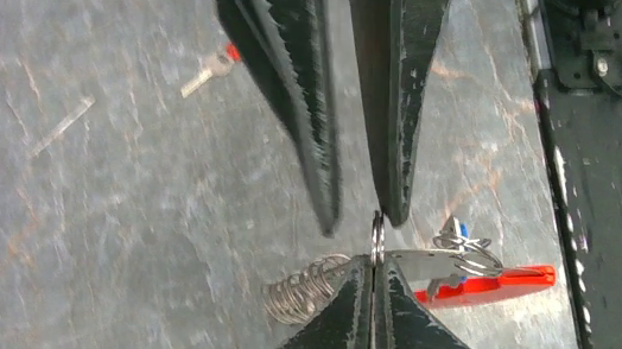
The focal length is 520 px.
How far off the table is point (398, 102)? 250 mm
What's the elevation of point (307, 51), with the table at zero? 263 mm
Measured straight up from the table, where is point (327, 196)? 236 mm
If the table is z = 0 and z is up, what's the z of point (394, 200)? 229 mm
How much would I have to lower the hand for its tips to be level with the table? 207 mm
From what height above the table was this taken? 351 mm
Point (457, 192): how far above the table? 0 mm
